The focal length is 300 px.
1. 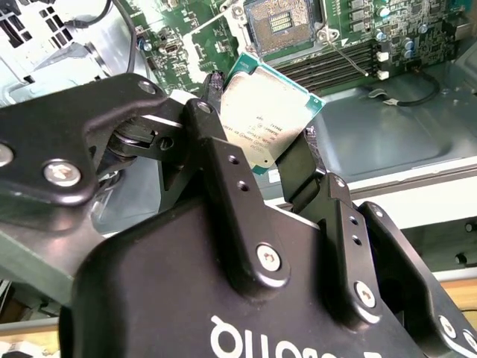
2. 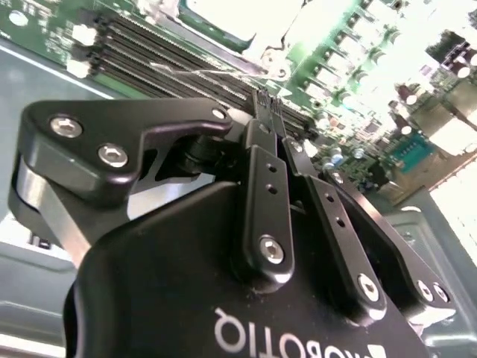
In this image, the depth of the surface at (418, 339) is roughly 8.1 cm.
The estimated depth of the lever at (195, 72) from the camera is 18.0 cm.
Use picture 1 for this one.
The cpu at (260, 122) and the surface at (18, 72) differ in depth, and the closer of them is the cpu at (260, 122).
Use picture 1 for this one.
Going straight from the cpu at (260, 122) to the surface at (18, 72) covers 22.1 cm.
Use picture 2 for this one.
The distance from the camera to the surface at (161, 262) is 6.3 cm.
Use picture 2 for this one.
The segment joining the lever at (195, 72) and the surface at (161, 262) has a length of 14.3 cm.
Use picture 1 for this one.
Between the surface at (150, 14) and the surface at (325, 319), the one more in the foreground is the surface at (325, 319).
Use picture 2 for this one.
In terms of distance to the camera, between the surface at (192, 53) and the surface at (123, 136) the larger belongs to the surface at (192, 53).
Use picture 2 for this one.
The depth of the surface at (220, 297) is 6.3 cm.
